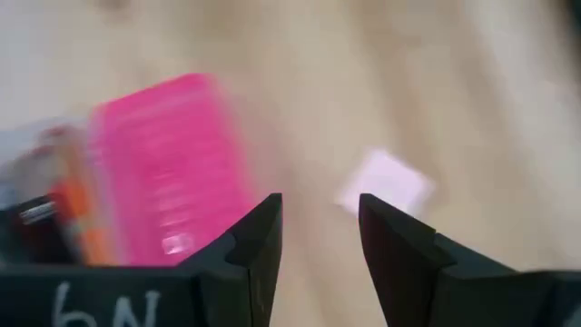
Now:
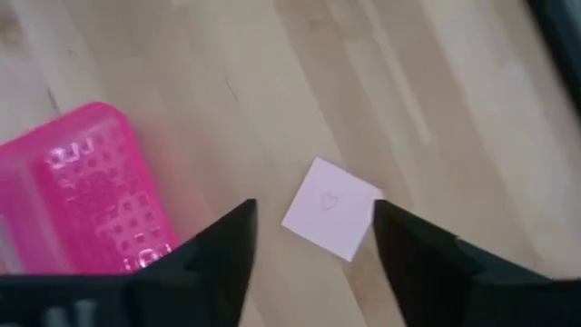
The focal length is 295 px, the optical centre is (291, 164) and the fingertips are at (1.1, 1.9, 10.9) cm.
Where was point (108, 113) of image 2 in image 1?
[203, 84]
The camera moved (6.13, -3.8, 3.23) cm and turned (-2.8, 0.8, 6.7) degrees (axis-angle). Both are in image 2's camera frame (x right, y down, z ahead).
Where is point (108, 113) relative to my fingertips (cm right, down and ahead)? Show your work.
In image 1: (203, 84)
Lens distortion: small
Corrected for the turn = (203, 84) rotated by (2.8, -0.8, -6.7) degrees = (187, 79)
Disparity in x = 187 − 108 = 79 px
Pixels from centre = 187 − 291 = -104 px
Depth = (focal length × move right − pixels from centre × move ahead) ÷ disparity = (295 × 6.13 − (-104) × 3.23) ÷ 79 = (1808.35 − (-335.92)) ÷ 79 = 2144.27 ÷ 79 = 27.1 cm
Right of the camera ≈ -17.0 cm
Down from the camera ≈ -4.8 cm
Offset = (right, down, depth) − fingertips = (-17.0, -4.8, 27.1) − (1.1, 1.9, 10.9) = (-18.1, -6.7, 16.2) cm
Would closing now pinch that exact spot? no
